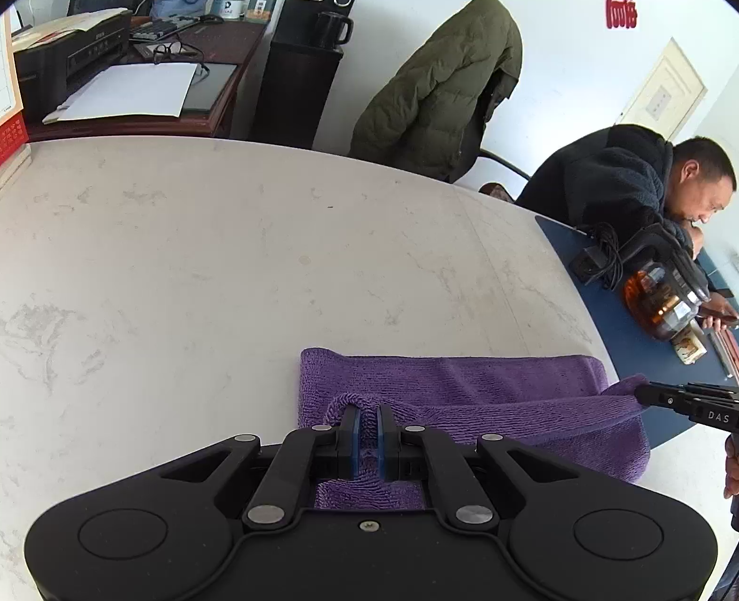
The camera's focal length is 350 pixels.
[request] Tell me the depth offset from the purple towel located at <469, 386> to the man located at <653, 183>. (in cm) No need to be exact. Write numbers in words.
[reply] Twenty-eight centimetres
[request] depth of point <356, 265>
(in cm) No need to be exact. Write numbers in words.
[reply] Thirty-one centimetres
[request] I'd like the distance from the camera to the white marble table located at <227, 268>. (in cm) No need to be exact. Write numbers in words.
[reply] Twenty-six centimetres
